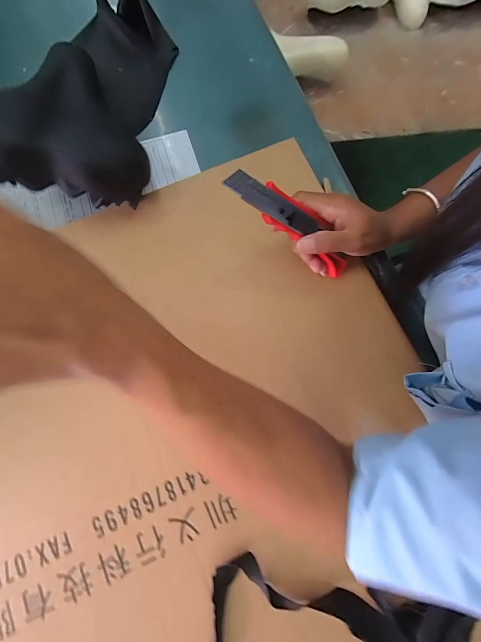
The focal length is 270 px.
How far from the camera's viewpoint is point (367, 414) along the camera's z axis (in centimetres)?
27.9

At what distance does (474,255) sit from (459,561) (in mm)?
193

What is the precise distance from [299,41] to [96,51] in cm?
41.1

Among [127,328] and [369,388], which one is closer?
[127,328]

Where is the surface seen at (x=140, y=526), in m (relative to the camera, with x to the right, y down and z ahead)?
(-0.099, 0.203, 0.270)

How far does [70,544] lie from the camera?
0.27m

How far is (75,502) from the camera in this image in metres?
0.27

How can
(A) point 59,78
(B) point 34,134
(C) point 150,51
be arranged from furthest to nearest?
(C) point 150,51, (A) point 59,78, (B) point 34,134

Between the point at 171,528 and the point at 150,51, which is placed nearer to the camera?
the point at 171,528

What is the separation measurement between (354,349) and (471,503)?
0.20 meters

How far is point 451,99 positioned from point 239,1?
487 mm

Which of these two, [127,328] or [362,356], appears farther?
[362,356]

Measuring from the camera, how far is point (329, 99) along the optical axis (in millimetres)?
594

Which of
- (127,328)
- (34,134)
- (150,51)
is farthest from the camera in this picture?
(150,51)

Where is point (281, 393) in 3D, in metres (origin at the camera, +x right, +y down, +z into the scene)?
(0.047, 0.082, 0.310)

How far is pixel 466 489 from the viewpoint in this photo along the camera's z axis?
123 millimetres

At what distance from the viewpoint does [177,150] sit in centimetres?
36.5

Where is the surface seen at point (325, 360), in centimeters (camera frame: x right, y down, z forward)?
(10.0, 4.6, 31.7)

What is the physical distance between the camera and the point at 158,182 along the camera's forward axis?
0.37 metres

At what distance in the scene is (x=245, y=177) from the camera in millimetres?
224

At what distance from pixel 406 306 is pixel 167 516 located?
1.104 ft

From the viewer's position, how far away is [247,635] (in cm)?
25.3

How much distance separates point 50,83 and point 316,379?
44.5 cm
